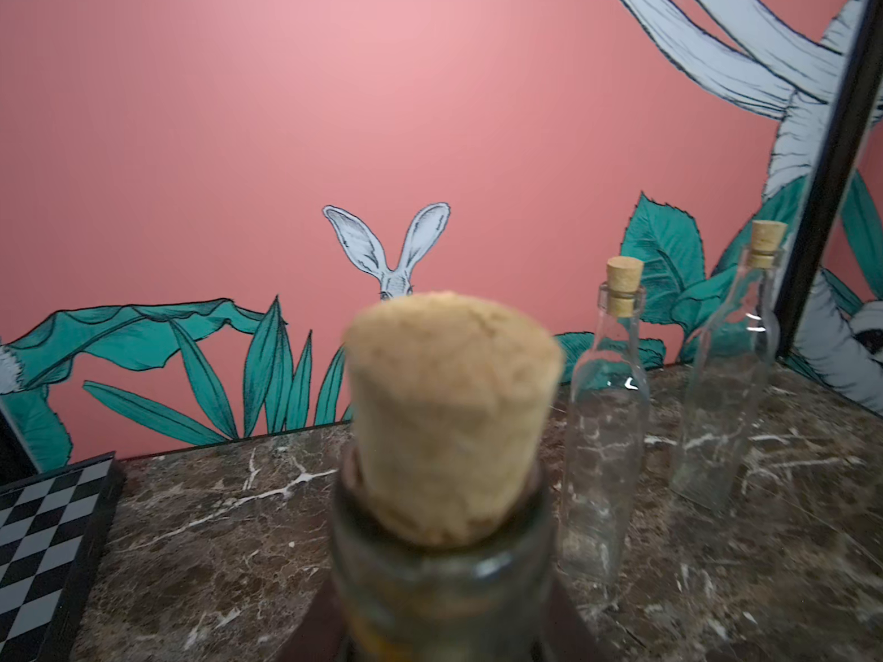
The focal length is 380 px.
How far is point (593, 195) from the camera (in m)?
0.549
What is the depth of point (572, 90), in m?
0.495
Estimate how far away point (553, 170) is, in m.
0.525
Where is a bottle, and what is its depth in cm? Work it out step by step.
Pixel: (737, 335)
Edges: (685, 497), (771, 221)
Apparent size = √((771 - 685)² + (497 - 221)²) = 289 px
True size ≈ 27.0 cm
Distance = focal length · true size / apparent size = 380 · 27.0 / 289 = 35.5 cm
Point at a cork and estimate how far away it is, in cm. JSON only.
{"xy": [767, 232], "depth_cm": 31.5}
